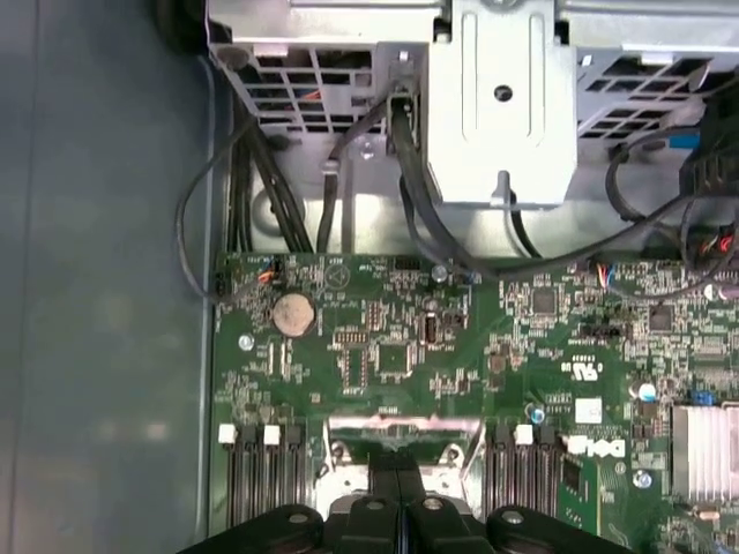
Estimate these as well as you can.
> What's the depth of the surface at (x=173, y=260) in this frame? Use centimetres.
18.5 cm
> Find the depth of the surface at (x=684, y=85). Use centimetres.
17.5 cm
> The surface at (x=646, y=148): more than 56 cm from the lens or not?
no
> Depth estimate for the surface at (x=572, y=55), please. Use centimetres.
14.7 cm
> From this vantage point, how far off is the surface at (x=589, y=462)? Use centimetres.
19.5 cm
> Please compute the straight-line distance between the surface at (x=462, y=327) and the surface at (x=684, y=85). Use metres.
0.133 m
